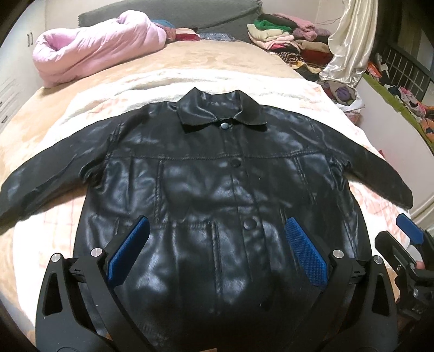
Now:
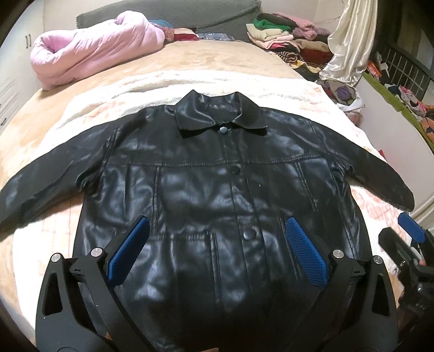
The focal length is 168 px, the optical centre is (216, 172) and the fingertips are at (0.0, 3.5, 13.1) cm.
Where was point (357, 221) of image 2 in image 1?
[355, 215]
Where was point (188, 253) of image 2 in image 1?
[190, 241]
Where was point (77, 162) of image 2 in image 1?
[81, 155]
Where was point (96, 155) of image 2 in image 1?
[100, 148]
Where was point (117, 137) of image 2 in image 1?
[121, 131]
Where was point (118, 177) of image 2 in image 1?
[122, 170]
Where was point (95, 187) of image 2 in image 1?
[98, 179]
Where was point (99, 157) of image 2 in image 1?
[103, 150]
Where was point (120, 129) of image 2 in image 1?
[124, 124]
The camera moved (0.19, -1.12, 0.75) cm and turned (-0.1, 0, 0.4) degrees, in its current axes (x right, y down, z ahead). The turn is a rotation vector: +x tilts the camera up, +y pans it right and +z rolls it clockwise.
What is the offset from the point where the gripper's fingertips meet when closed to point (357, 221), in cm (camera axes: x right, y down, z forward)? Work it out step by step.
In image 1: (355, 215)
Lens distortion: too large to triangulate
Depth ≈ 19.8 cm
Right of the camera ≈ 23.5 cm
Down from the camera ≈ 8.2 cm
From the fingertips = (right, down, depth) - fingertips = (23.5, 8.2, 19.8) - (0.0, 3.5, 13.1) = (23.5, 4.7, 6.7) cm
Between the fingers? no
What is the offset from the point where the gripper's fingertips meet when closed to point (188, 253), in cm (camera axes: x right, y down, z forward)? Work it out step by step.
In image 1: (190, 241)
Lens distortion: too large to triangulate
Depth ≈ 16.7 cm
Right of the camera ≈ -3.1 cm
Down from the camera ≈ 8.8 cm
From the fingertips = (right, down, depth) - fingertips = (-3.1, 8.8, 16.7) - (0.0, 3.5, 13.1) = (-3.1, 5.3, 3.6) cm
Between the fingers? no
